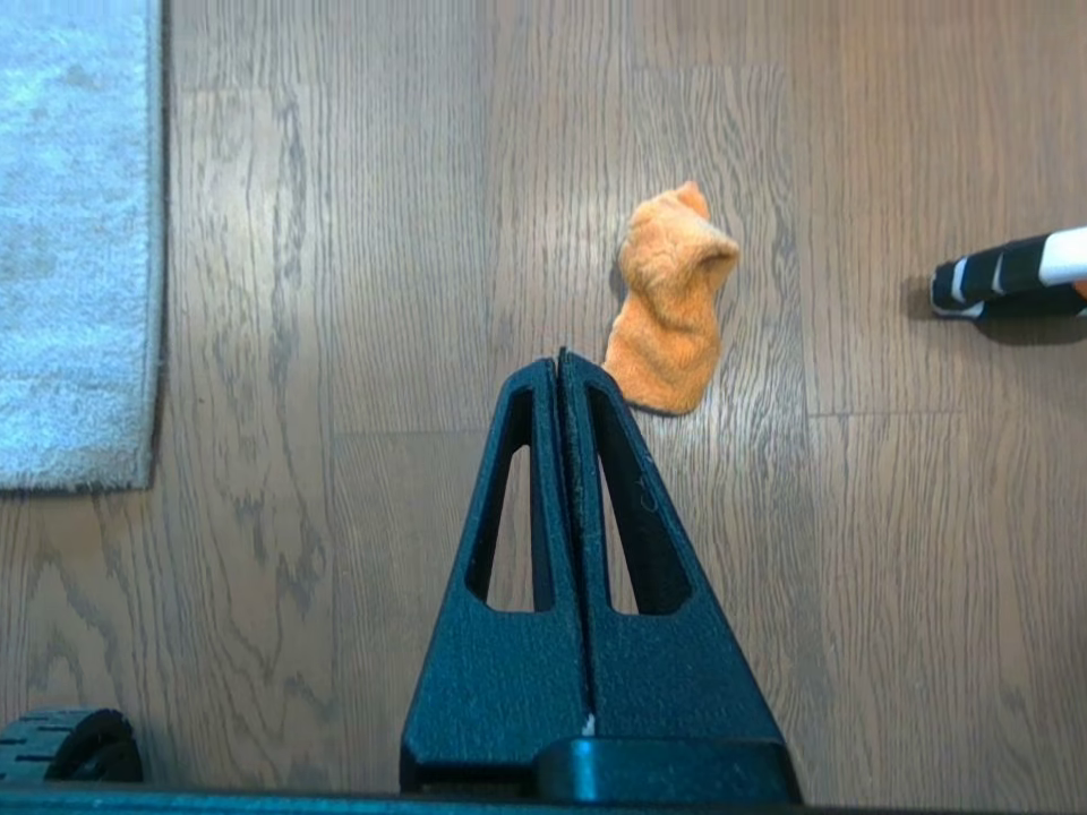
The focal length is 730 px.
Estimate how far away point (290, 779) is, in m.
0.553
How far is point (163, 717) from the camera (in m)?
0.569
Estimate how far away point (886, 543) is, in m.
0.568
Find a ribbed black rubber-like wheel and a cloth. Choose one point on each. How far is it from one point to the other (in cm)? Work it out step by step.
Ribbed black rubber-like wheel: at (70, 743), depth ≈ 47.9 cm
Cloth: at (679, 252), depth ≈ 52.1 cm
Difference in the image plane ≈ 53.6 cm
Depth difference = 52.1 - 47.9 = 4.2 cm
Distance = √(difference in the image plane² + depth difference²) = √(53.6² + 4.2²) = 53.8 cm
